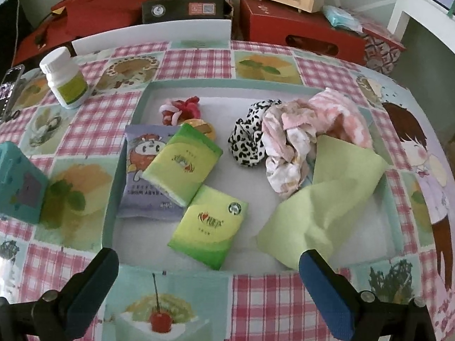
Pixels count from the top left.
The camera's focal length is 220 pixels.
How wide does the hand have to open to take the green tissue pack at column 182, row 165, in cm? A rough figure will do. about 4 centimeters
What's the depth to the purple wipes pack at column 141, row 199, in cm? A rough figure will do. about 19 centimeters
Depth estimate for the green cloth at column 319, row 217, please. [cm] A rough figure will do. about 17 centimeters
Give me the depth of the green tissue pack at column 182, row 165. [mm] about 183 millimeters
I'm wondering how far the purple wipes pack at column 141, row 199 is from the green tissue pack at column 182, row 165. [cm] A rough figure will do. about 5 centimeters
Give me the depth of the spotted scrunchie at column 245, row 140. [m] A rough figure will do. about 0.22 meters
